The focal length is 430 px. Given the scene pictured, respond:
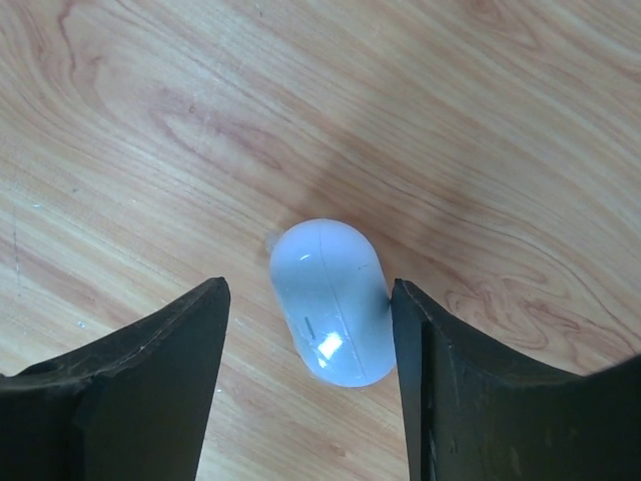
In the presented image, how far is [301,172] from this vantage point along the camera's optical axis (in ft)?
0.51

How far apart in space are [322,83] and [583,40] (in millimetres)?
81

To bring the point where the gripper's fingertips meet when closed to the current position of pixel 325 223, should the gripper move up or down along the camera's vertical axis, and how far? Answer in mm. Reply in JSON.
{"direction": "up", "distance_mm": 23}

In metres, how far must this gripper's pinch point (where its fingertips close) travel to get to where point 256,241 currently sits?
0.03

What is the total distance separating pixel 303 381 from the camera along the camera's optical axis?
192 mm

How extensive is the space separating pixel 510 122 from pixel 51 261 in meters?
0.19

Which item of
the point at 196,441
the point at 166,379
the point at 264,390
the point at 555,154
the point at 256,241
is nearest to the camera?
the point at 166,379

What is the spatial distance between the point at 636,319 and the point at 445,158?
0.321 ft

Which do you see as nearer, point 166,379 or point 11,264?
point 166,379

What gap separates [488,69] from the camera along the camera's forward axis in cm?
13.4

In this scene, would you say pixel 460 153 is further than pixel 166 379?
Yes

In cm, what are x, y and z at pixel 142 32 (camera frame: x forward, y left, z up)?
(14.2, 5.9, 6.9)

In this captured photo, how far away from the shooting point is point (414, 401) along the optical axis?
10.6 centimetres

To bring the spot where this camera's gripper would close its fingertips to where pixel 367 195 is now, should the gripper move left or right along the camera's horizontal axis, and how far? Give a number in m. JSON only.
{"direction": "right", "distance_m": 0.022}

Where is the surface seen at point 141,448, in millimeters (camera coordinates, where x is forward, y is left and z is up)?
(79, 33, -39)

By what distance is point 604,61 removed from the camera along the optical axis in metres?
0.13

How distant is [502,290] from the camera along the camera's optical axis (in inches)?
6.43

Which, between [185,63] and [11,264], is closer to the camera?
[185,63]

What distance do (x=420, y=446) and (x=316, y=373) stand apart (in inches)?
2.41

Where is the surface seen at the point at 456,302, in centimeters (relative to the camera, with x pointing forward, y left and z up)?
(16.8, -5.3, -2.4)

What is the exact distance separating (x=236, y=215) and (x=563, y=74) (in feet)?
0.39

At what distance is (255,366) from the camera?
0.19 meters

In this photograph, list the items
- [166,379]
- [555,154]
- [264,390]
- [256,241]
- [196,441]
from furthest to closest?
[264,390] → [256,241] → [555,154] → [196,441] → [166,379]

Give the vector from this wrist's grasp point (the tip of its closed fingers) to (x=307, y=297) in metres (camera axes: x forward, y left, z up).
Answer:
(-0.006, -0.002, -0.002)

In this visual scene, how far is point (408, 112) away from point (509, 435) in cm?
11.0

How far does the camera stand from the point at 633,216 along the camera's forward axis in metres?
0.15

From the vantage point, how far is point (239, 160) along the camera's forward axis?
0.16 meters
